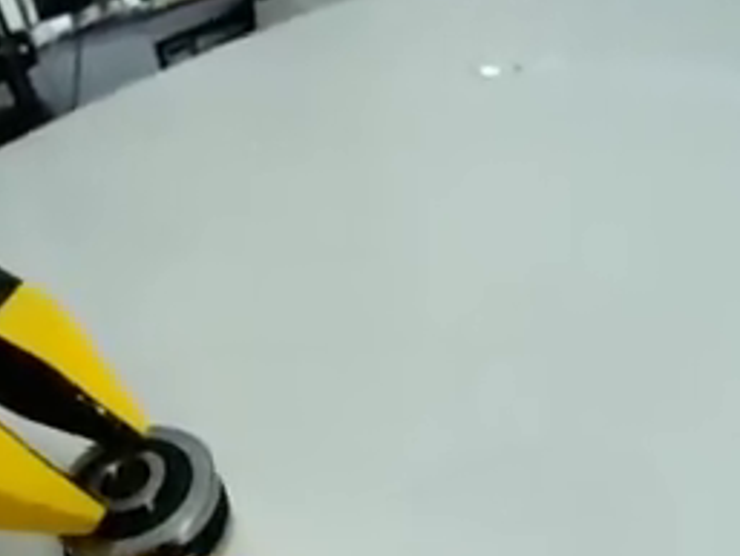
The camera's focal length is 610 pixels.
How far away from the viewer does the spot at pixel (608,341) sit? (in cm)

18.0 cm

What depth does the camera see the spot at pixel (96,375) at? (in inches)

5.3 in

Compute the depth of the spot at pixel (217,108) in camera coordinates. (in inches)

20.1 in

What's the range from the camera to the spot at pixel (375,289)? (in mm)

224 mm

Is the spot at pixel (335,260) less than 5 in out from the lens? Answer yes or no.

No

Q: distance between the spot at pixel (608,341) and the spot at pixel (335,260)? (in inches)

4.5 in

